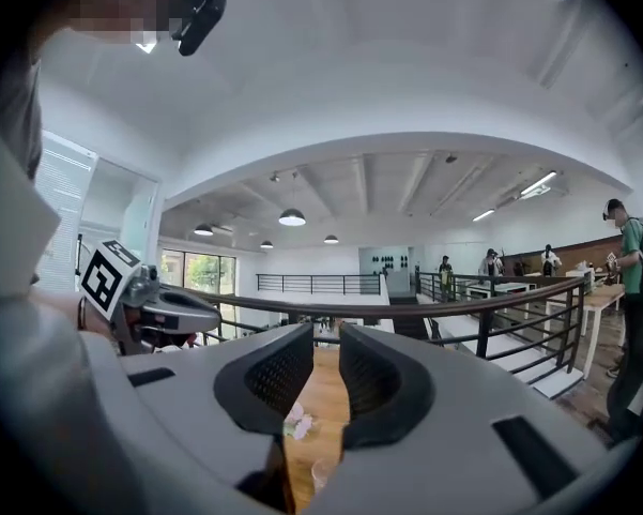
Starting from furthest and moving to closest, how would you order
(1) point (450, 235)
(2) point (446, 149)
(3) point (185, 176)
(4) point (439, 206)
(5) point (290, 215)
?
(1) point (450, 235), (4) point (439, 206), (5) point (290, 215), (3) point (185, 176), (2) point (446, 149)

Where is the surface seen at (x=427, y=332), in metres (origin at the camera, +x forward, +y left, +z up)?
(4.519, -3.458, -2.521)

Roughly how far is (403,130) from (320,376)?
1.567 meters

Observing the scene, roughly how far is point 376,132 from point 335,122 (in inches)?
13.66

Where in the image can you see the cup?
(321, 472)

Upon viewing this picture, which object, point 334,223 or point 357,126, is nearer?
point 357,126

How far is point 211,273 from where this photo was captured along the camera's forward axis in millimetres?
6230

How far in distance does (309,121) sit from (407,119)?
2.588 feet

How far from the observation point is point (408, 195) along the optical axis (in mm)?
4489

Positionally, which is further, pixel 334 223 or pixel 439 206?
pixel 334 223

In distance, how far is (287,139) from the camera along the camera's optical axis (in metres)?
1.162

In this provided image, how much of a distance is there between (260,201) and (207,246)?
2.501 m

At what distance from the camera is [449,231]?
5.418 meters

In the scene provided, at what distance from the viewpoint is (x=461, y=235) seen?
17.157 ft

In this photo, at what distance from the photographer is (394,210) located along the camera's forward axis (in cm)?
598.2

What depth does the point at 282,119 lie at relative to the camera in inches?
47.52

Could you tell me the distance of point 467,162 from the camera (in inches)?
98.56

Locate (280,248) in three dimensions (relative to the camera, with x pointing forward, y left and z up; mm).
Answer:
(7658, 1956, 404)
